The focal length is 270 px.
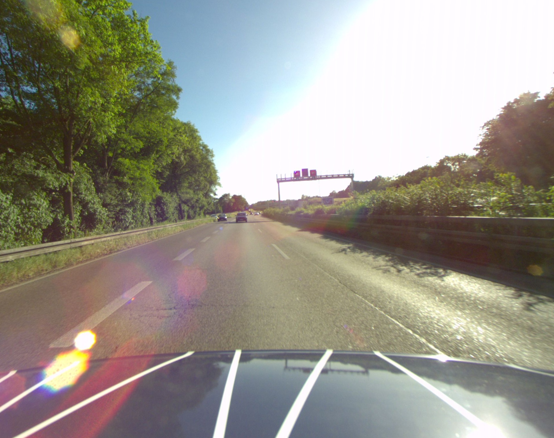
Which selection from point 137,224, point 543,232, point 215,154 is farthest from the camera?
point 215,154

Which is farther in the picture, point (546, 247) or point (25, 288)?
point (546, 247)

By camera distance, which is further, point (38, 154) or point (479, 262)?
point (38, 154)

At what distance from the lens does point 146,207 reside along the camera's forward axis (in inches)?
905

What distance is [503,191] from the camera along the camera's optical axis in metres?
9.70

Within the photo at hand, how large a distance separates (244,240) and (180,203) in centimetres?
2465

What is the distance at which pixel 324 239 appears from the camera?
15.2 metres

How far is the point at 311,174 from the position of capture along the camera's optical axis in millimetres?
58243

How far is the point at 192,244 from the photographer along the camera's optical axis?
1439 centimetres

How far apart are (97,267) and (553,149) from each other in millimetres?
48692

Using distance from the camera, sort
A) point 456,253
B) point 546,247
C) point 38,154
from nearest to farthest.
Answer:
point 546,247
point 456,253
point 38,154

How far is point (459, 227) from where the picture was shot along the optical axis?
29.2 ft

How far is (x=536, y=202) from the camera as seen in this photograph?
9083 millimetres

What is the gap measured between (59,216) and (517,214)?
58.4 feet

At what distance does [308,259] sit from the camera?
934 cm

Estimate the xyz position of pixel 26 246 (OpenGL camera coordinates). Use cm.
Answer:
(-988, -108, -928)

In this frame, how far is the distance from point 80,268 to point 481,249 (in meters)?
11.7

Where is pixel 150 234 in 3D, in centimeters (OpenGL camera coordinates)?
(-834, -100, -1657)

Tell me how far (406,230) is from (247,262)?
7.26 m

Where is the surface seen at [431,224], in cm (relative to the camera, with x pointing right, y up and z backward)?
(512, -19, -1008)

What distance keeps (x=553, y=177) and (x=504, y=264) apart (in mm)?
37598

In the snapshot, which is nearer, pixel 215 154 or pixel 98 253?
pixel 98 253

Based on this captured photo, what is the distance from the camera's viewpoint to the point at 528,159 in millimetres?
41276
